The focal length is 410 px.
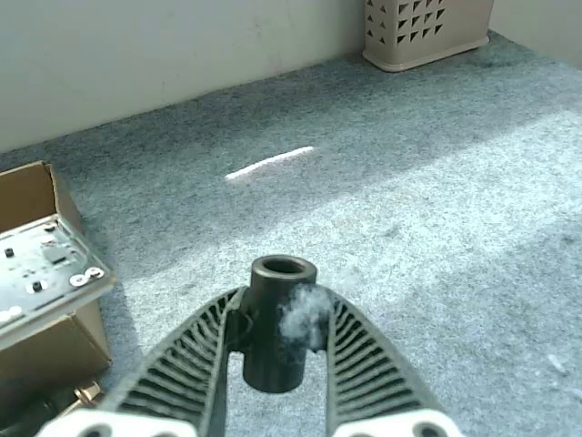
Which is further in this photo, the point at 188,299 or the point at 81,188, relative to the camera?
the point at 81,188

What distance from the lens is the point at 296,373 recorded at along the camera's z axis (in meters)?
0.112

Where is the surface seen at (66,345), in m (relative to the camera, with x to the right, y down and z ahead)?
(-0.119, 0.064, 0.208)

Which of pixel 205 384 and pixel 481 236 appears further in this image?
pixel 481 236

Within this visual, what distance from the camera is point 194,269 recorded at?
0.909 feet

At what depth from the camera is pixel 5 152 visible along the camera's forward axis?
406mm

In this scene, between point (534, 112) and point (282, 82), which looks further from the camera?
point (282, 82)

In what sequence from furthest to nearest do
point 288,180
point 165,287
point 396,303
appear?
point 288,180, point 165,287, point 396,303

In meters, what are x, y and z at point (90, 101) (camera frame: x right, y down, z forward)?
(-0.211, -0.117, 0.411)

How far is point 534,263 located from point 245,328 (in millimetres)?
220

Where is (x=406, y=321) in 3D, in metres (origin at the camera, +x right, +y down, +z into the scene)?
(0.061, 0.059, 0.238)

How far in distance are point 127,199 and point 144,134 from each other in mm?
99

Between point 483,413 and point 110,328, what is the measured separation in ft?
0.696

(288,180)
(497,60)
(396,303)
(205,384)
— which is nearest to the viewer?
(205,384)

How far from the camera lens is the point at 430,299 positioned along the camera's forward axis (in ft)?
0.811

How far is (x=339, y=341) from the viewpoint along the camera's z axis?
0.100 m

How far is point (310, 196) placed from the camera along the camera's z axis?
322 mm

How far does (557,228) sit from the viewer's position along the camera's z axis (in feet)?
0.915

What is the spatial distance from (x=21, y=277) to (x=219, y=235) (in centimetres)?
17.4

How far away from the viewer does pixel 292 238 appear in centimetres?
29.1

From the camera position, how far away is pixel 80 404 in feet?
0.699

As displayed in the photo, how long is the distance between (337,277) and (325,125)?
18.1 centimetres

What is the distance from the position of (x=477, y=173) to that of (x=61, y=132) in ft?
1.303
